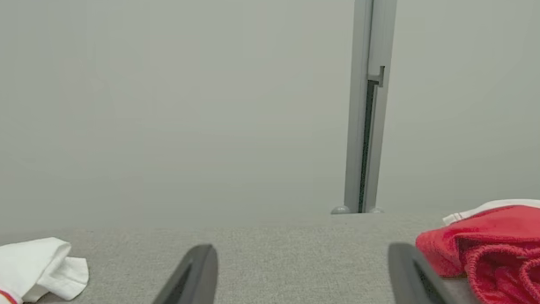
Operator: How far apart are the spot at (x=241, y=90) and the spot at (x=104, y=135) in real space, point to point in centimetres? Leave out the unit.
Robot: 25.2
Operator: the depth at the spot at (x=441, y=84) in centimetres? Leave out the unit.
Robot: 76.8
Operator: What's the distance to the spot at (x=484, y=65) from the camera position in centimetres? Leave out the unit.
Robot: 75.8
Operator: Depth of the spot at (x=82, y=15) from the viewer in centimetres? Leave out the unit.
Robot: 73.8
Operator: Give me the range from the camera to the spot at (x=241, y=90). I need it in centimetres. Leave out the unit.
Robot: 78.0
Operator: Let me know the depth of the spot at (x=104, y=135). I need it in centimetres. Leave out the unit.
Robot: 79.2
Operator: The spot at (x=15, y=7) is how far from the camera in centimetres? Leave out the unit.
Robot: 73.0
